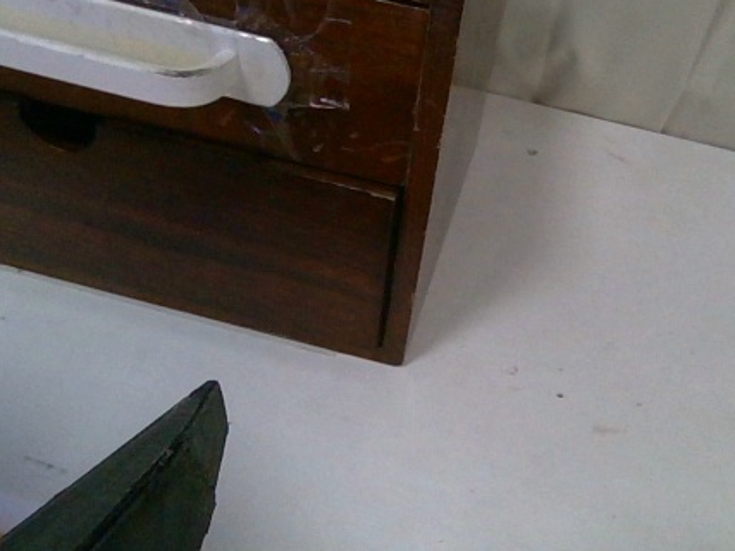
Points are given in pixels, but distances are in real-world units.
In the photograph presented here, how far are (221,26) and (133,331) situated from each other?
187mm

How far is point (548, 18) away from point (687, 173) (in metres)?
0.18

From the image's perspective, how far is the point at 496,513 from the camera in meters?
0.33

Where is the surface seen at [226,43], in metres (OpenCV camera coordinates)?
(-0.056, -0.093, 0.278)

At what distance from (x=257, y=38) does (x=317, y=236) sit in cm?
9.6

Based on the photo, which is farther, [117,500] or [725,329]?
[725,329]

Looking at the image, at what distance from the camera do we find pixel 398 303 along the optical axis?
35.2 cm

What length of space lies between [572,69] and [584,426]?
14.16 inches

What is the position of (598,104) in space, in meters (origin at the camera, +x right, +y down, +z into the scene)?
(0.215, -0.160, 0.614)

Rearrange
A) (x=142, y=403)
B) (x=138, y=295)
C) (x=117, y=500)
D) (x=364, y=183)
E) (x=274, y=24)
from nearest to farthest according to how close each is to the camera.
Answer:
(x=117, y=500), (x=274, y=24), (x=364, y=183), (x=142, y=403), (x=138, y=295)

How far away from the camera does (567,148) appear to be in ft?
1.92

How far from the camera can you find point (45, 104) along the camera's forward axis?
33.3 centimetres

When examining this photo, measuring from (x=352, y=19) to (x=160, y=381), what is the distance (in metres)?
0.21

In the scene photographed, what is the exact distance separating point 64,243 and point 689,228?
43.6 centimetres

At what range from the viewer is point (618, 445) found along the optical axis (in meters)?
0.36

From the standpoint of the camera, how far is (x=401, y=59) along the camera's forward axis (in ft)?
0.87

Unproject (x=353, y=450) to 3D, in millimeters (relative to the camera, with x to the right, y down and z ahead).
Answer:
(-6, 87, 347)

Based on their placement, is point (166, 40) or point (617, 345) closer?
point (166, 40)

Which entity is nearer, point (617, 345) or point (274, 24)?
point (274, 24)

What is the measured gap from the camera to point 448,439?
355mm

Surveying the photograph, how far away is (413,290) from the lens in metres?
0.34

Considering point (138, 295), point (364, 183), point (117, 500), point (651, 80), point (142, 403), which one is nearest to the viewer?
point (117, 500)

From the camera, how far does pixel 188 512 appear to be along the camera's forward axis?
0.301 ft
